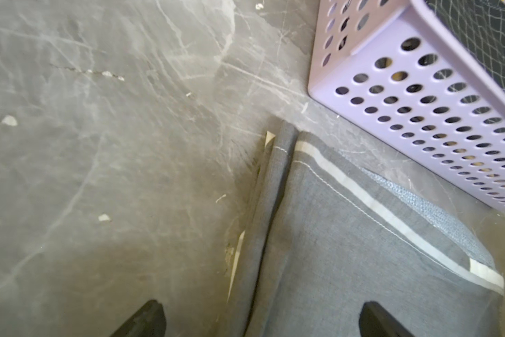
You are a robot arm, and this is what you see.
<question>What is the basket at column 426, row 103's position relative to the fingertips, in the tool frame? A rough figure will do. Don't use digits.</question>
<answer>eleven centimetres right, then seven centimetres up, then nine centimetres forward</answer>
